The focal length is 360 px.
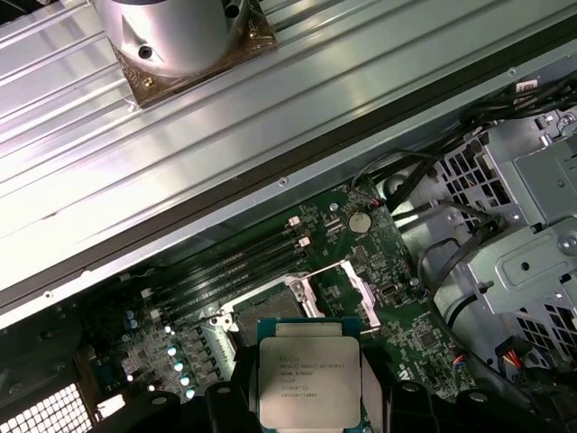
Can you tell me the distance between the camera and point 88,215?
36.4cm

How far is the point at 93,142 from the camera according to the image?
1.216ft

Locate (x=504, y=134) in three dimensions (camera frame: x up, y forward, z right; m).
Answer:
(0.063, 0.258, 0.158)

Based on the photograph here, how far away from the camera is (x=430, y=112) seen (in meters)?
0.190

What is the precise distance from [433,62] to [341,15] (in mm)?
108

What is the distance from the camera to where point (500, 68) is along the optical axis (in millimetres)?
192

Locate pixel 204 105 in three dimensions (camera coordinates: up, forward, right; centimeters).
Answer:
(12.0, 37.1, -8.8)

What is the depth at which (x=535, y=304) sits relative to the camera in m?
0.287

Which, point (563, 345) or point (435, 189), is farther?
point (435, 189)

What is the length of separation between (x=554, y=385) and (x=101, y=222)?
0.407 metres

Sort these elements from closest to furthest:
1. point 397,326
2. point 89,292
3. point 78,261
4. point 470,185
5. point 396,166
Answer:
point 78,261
point 89,292
point 470,185
point 397,326
point 396,166

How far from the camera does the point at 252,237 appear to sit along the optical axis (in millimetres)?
334

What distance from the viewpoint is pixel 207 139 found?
36.8cm

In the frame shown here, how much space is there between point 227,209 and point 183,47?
0.718ft

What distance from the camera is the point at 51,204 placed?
36.5 cm

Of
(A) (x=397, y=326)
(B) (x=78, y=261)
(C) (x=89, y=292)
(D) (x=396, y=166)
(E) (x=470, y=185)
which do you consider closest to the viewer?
(B) (x=78, y=261)

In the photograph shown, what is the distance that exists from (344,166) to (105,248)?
0.135 metres

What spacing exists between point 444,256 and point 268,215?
17.5 centimetres

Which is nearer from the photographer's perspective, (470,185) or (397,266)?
(470,185)

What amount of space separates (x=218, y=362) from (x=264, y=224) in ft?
0.438

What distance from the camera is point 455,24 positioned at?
0.368m

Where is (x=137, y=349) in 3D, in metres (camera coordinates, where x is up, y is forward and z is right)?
(-0.119, 0.328, -0.140)

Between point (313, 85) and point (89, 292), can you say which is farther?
point (313, 85)
